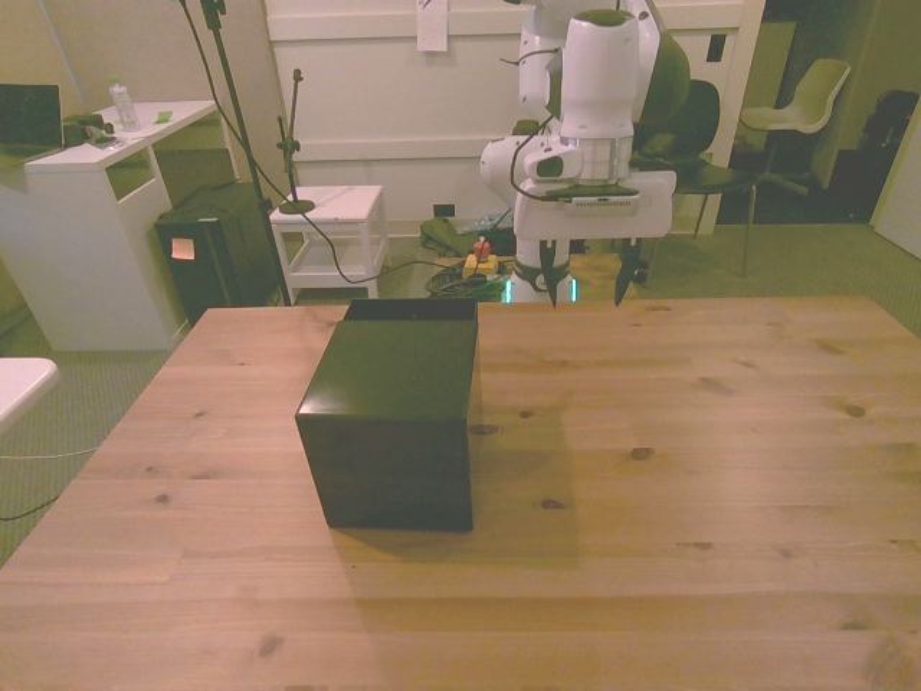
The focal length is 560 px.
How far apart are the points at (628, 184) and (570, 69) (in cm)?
14.9
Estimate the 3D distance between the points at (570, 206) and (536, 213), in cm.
4.3
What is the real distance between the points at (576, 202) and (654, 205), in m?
0.10
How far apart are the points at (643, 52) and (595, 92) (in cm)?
13.0
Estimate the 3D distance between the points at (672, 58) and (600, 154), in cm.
16.4
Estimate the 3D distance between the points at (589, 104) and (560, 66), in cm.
8.0
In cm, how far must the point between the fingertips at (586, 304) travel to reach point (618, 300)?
4.2
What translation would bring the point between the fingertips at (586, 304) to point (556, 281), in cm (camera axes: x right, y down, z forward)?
-4.6, -2.9, -2.4
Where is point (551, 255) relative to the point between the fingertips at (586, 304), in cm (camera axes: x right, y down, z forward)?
-5.4, -6.1, -4.0
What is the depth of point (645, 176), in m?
0.68
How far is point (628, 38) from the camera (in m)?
0.60
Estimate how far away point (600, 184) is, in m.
0.67
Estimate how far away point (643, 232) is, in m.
0.71
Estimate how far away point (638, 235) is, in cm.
70.9
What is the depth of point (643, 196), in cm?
68.9
